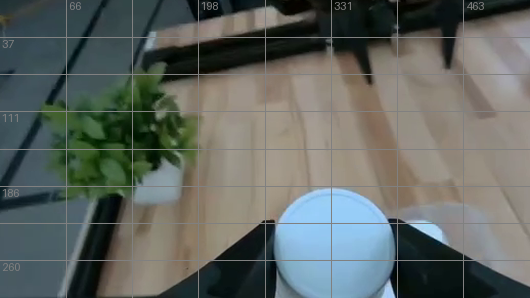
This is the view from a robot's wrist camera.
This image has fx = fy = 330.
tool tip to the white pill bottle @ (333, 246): 1.7 centimeters.
